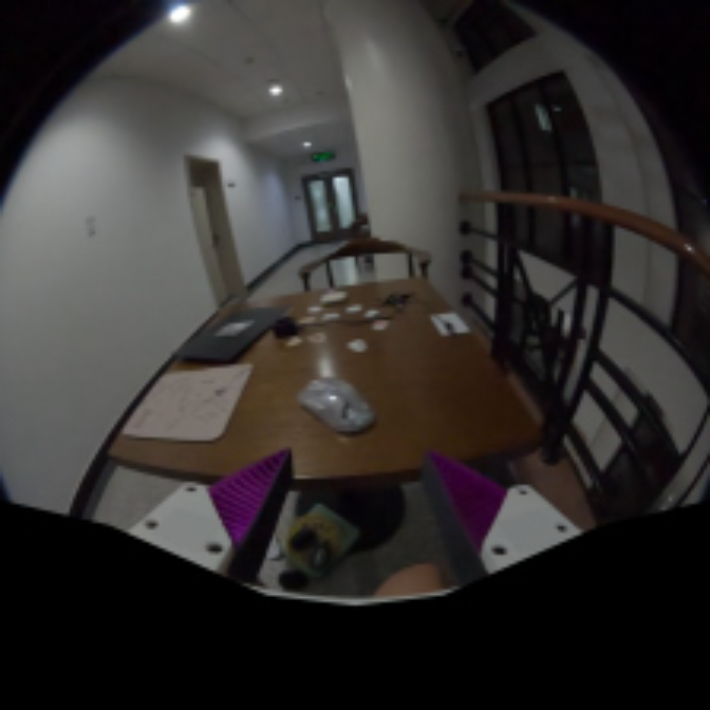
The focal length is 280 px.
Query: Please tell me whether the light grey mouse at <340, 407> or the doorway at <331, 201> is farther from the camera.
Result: the doorway
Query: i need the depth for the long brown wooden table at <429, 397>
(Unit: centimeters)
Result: 38.8 cm
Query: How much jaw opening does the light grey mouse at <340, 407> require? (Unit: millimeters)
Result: 56 mm
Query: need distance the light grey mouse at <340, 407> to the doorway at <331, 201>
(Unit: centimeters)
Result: 705.5 cm
